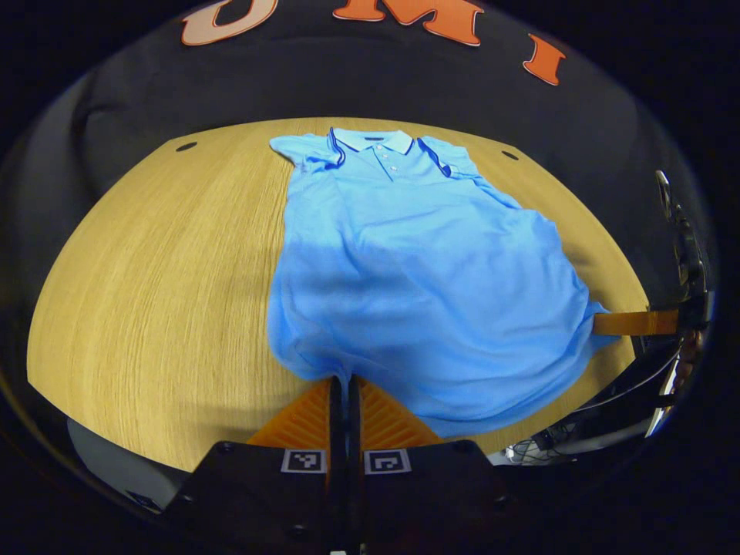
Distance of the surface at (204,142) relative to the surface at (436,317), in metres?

~0.630m

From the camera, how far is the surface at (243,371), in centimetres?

Roughly 14.8cm.

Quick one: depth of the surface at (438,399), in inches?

It's about 5.8in away.

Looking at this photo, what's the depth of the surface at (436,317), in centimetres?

Around 18.6cm.

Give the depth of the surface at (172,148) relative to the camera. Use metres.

Roughly 0.395m from the viewpoint.

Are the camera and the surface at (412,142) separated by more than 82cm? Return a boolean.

False

